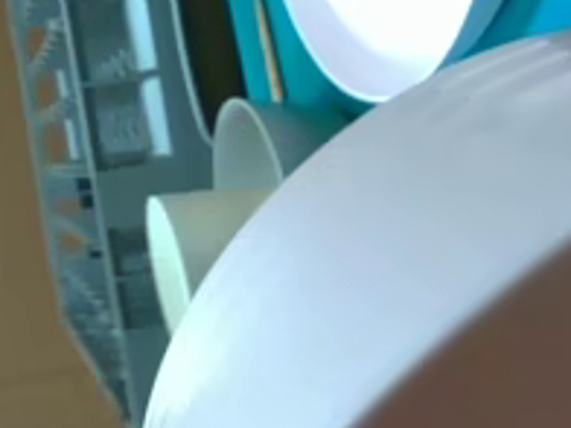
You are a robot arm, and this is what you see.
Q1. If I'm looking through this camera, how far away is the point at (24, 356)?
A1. Approximately 1147 millimeters.

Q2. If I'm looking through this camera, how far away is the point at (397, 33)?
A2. Approximately 354 millimeters.

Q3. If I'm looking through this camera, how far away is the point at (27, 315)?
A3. Approximately 1150 millimeters.

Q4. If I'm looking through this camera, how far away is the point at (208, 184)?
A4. Approximately 558 millimeters.

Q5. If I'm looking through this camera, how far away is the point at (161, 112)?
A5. Approximately 551 millimeters.

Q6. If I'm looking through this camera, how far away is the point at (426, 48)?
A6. Approximately 334 millimeters.

